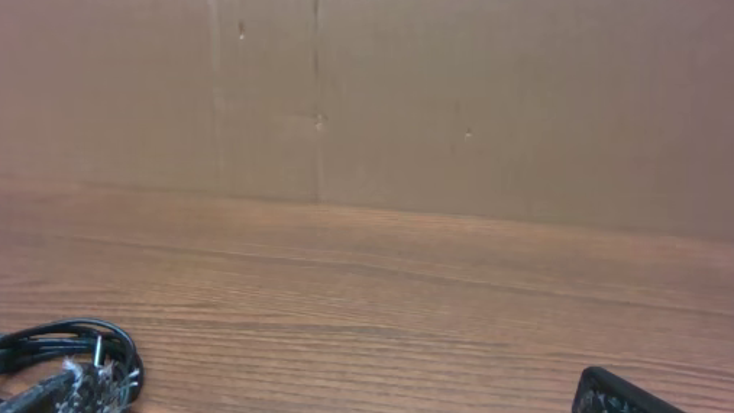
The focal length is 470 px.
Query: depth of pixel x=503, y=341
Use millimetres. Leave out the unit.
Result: 401
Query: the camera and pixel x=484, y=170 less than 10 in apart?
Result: no
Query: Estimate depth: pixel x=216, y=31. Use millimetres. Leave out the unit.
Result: 600
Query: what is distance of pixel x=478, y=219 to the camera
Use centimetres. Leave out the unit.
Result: 62.8
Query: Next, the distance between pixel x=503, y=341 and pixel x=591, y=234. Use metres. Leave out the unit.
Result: 0.266
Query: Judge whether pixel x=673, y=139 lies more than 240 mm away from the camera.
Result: yes
